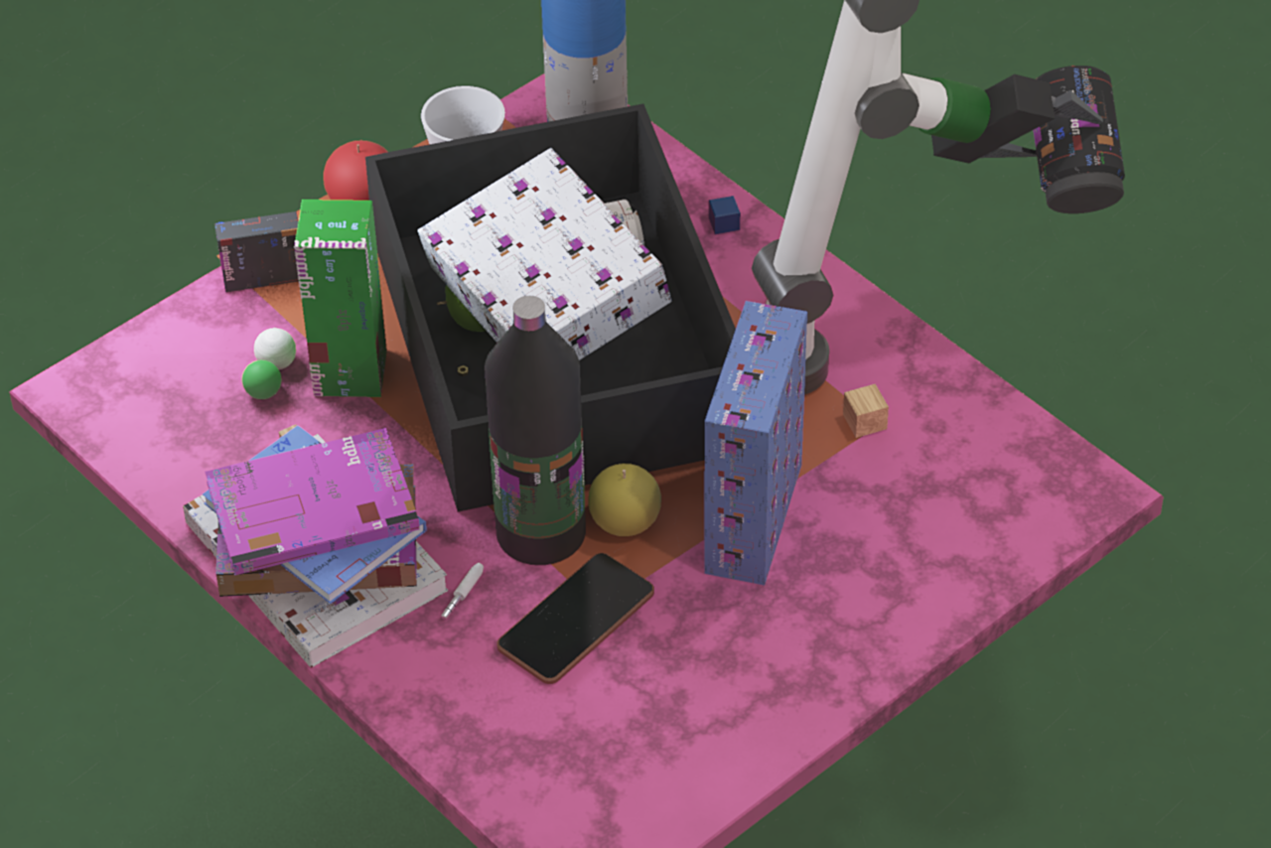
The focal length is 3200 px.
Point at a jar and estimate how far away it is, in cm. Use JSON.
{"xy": [1080, 146], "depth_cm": 314.1}
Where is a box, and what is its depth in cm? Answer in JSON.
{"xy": [342, 297], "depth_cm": 315.1}
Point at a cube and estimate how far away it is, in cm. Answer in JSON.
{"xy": [724, 214], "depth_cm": 339.2}
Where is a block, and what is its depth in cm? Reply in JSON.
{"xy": [865, 410], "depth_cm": 318.9}
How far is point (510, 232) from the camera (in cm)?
321.1
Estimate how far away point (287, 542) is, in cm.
301.2
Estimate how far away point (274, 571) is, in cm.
302.8
